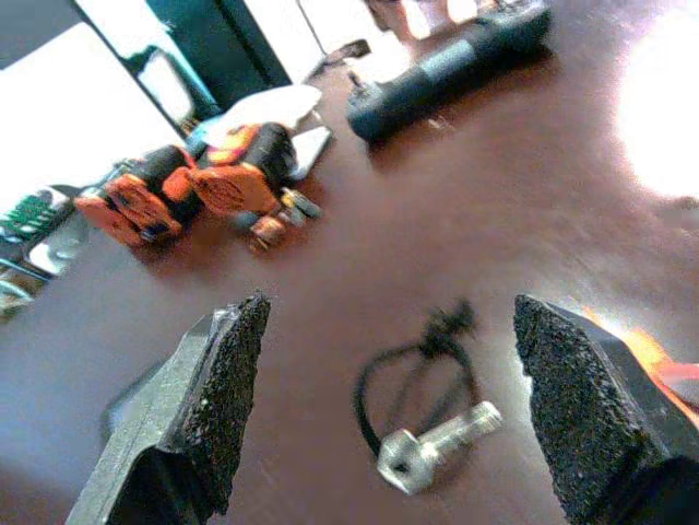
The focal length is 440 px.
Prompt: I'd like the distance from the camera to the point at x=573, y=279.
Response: About 0.217 metres from the camera.

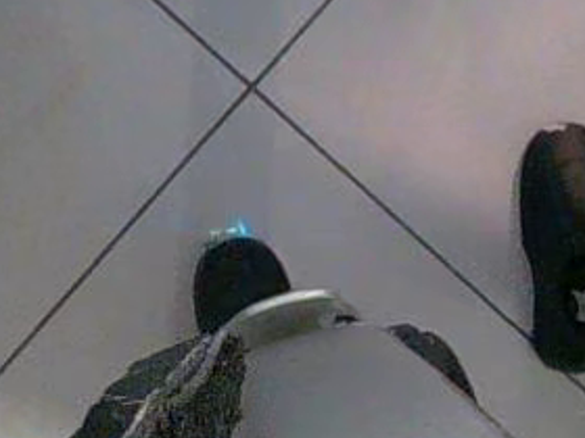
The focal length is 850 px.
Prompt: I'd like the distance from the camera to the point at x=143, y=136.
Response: About 0.621 metres from the camera.

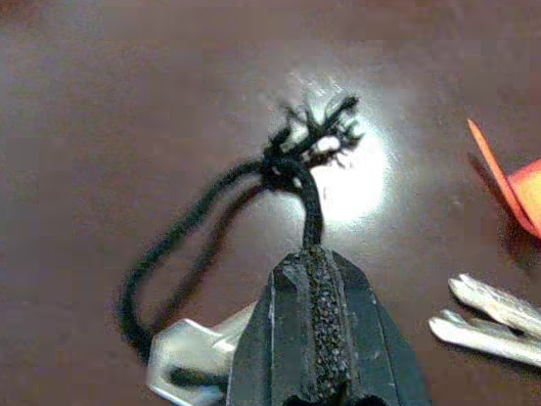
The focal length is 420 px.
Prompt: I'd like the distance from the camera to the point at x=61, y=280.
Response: About 0.136 metres from the camera.

